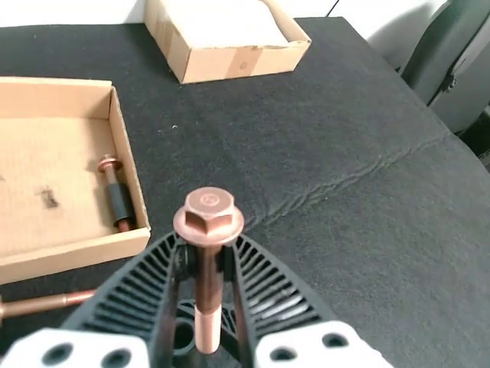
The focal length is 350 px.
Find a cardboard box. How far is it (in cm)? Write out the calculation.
Position in the image: (60, 124)
Edge pixels: (75, 80), (75, 267)
Size in pixels = 267 − 80 = 187 px
True size ≈ 14.8 cm
Depth = focal length × true size / size in pixels = 350 × 14.8 / 187 = 27.7 cm
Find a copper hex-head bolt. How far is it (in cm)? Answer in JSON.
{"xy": [210, 221], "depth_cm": 10.6}
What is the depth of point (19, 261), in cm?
20.9
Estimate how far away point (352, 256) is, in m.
0.347
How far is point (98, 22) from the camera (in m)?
0.392
